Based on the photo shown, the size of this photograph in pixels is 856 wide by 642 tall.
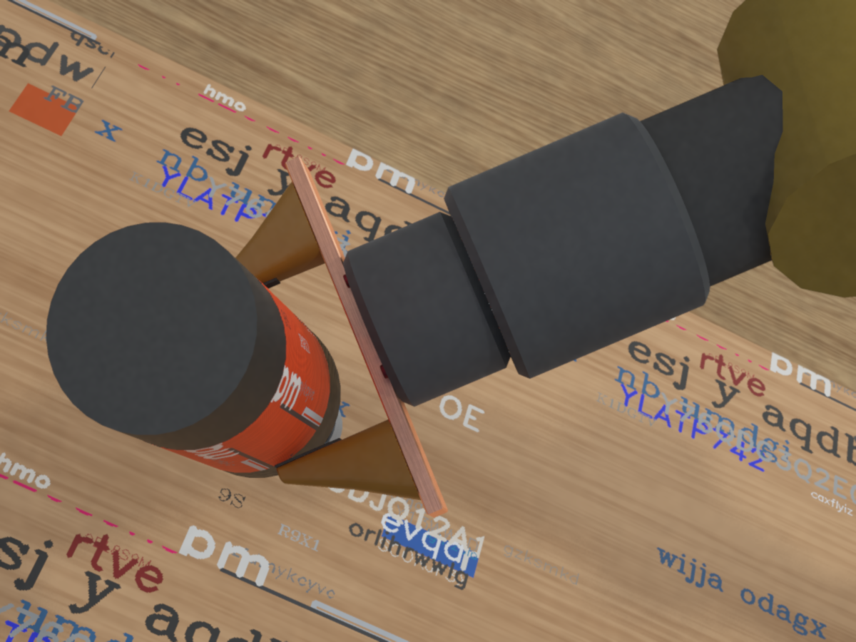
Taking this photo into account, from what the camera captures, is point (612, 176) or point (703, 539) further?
point (703, 539)

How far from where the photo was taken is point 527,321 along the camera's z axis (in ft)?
1.67

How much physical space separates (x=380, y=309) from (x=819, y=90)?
0.520ft

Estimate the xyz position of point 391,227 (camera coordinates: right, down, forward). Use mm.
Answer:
(-23, -59, 988)

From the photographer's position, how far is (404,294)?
51.5 cm

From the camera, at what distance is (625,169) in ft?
1.67

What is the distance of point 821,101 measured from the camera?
50.0cm

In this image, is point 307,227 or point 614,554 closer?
point 307,227

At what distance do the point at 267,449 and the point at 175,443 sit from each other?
6.1cm

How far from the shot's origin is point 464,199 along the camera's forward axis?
1.707 feet

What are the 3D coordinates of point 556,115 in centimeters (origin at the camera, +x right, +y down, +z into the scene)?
(20.5, -32.6, 248.4)

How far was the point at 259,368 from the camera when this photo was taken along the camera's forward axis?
43.9cm

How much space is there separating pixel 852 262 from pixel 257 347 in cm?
21.5

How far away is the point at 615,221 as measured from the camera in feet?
1.66

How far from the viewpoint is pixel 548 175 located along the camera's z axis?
0.52 m

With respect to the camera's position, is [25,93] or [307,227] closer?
[307,227]

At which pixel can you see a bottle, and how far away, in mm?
(190, 352), 430 mm

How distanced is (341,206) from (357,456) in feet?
1.54
